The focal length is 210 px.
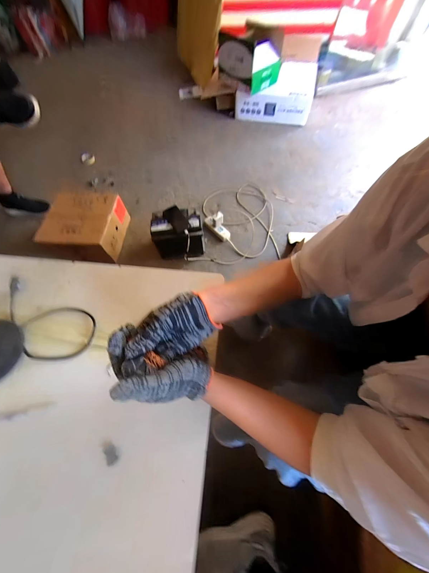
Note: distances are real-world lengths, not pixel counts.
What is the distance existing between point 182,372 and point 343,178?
1498mm

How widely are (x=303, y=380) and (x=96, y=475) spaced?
29.55 inches

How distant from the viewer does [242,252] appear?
106.5 centimetres

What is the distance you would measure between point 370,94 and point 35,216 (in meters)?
2.45

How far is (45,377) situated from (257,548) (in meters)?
0.72

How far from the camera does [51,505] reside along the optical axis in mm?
330

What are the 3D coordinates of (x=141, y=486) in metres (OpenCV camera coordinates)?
(-0.130, 0.360, 0.358)

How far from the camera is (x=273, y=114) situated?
1.45 m

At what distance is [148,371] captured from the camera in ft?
0.84

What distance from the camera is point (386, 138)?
147.3 cm

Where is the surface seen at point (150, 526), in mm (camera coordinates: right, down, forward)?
(-107, 406, 334)

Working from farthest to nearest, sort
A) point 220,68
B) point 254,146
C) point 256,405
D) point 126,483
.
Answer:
point 220,68 > point 254,146 > point 126,483 > point 256,405

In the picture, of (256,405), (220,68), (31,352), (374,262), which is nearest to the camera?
(374,262)

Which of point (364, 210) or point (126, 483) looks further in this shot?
point (126, 483)

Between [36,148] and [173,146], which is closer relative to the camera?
[173,146]

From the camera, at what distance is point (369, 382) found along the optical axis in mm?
254

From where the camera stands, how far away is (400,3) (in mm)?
1341

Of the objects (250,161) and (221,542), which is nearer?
(221,542)

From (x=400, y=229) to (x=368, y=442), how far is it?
9.30 inches

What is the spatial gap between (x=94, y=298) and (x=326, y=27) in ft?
6.96

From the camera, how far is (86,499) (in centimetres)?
33.4

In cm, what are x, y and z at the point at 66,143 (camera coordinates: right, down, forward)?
(-109.4, -105.9, 156.3)

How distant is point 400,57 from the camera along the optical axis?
158.4 cm
